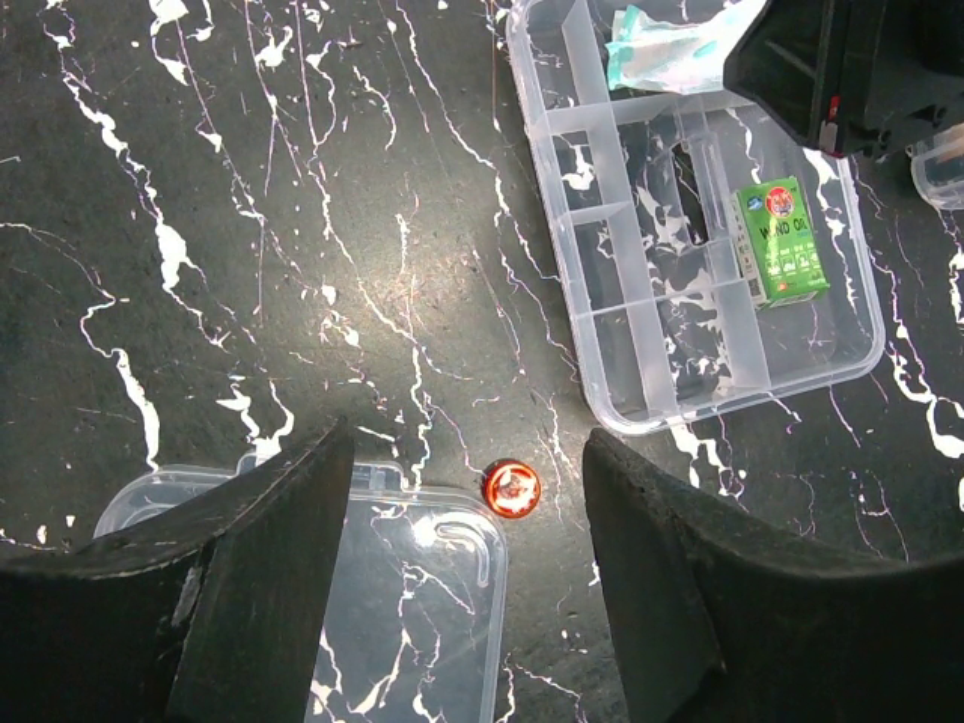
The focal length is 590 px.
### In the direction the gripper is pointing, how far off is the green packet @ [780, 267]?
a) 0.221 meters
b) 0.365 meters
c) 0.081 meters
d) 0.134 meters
d

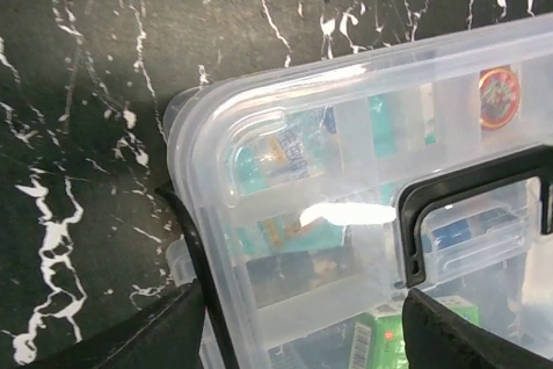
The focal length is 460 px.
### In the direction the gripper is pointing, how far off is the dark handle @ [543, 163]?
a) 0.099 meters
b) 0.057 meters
b

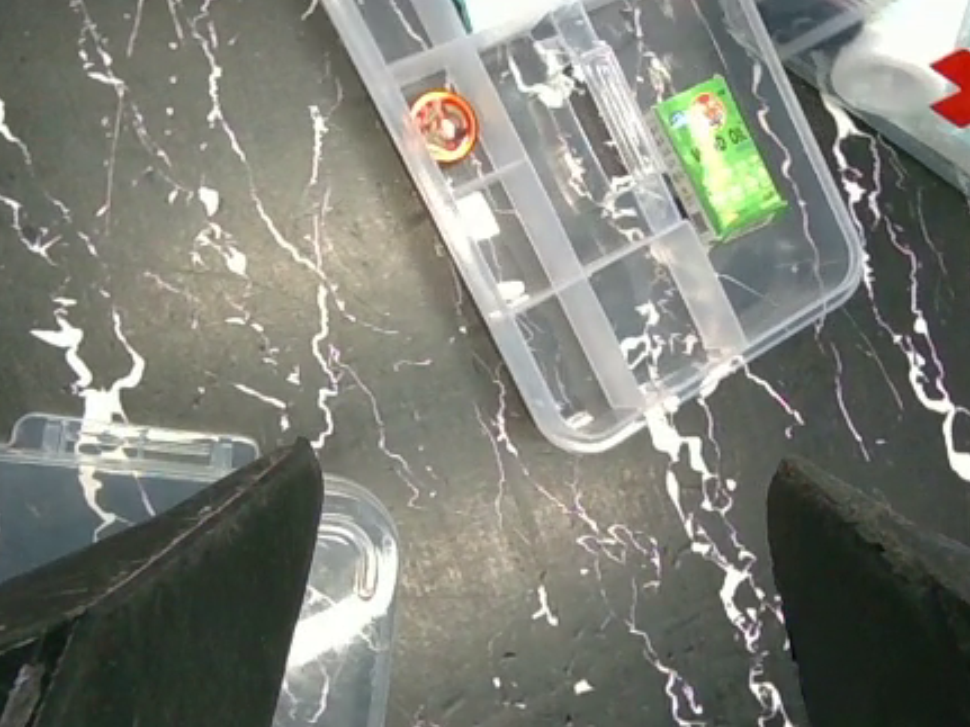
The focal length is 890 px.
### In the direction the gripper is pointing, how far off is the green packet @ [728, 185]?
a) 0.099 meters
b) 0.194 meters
b

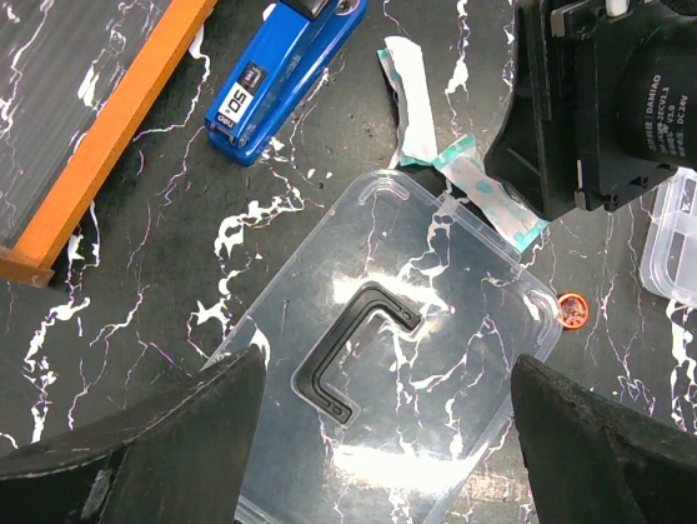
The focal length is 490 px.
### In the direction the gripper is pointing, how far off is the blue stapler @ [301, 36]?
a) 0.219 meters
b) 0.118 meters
a

